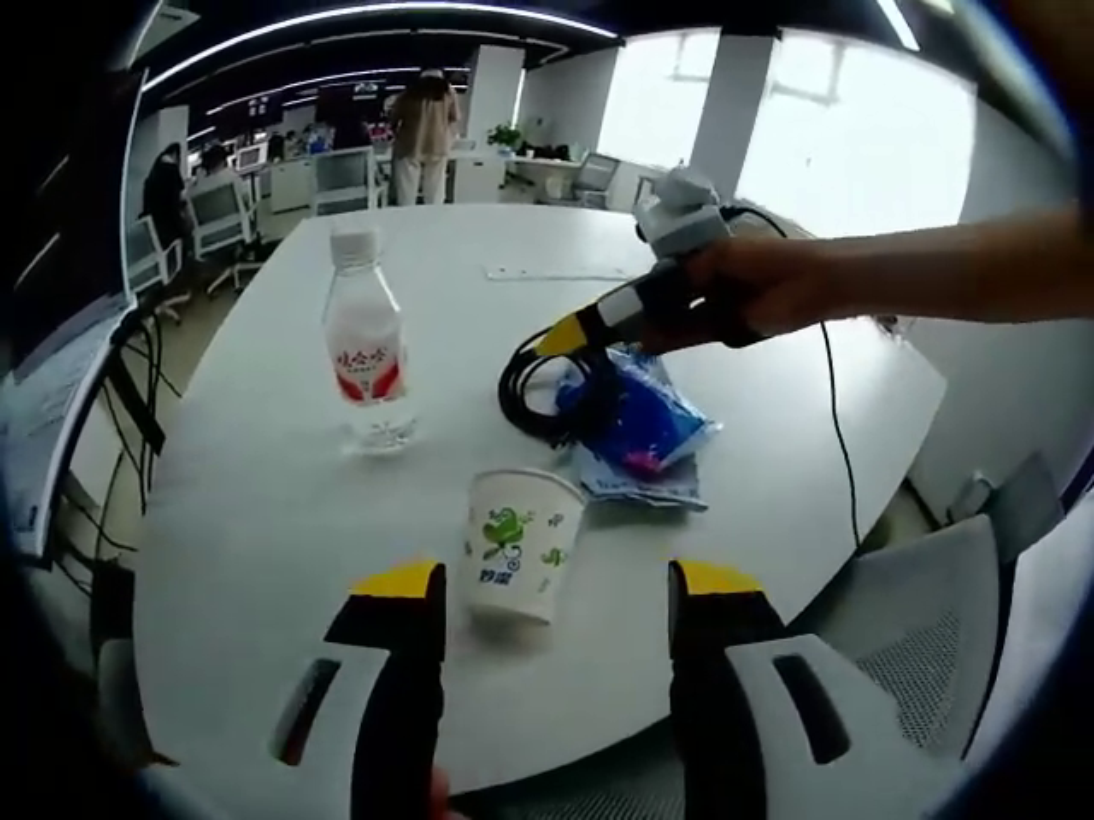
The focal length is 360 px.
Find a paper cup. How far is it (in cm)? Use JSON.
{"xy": [522, 540], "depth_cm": 17.8}
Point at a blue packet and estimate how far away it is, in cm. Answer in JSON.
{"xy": [636, 415], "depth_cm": 30.9}
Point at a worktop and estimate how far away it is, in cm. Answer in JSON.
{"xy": [257, 496], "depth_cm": 20.8}
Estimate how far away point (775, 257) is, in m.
0.196
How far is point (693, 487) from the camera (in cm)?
28.2
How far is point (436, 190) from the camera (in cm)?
231.2
